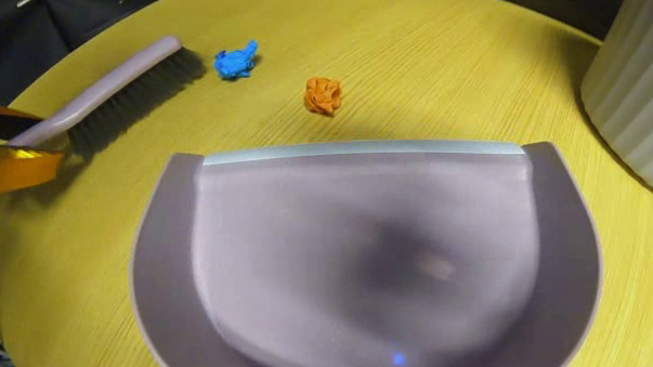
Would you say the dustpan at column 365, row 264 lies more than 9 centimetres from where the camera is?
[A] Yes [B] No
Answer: A
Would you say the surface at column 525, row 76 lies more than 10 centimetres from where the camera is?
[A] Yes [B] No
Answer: A
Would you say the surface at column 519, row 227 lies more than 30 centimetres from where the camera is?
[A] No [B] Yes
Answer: A
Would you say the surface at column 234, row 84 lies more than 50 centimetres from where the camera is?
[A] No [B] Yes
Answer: A
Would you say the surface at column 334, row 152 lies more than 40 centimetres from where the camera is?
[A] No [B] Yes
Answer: A
